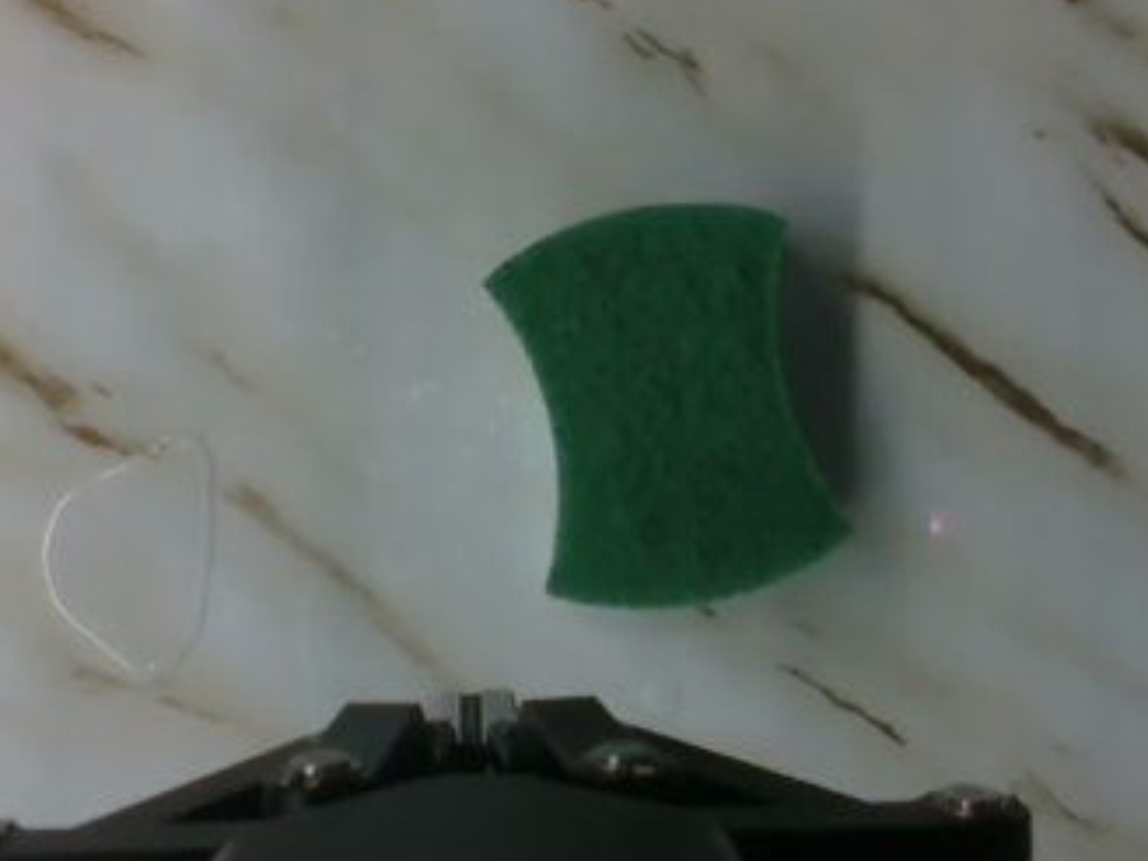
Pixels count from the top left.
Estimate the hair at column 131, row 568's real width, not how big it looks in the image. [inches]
~1.8 inches

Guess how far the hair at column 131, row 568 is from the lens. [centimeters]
~42.3 centimeters

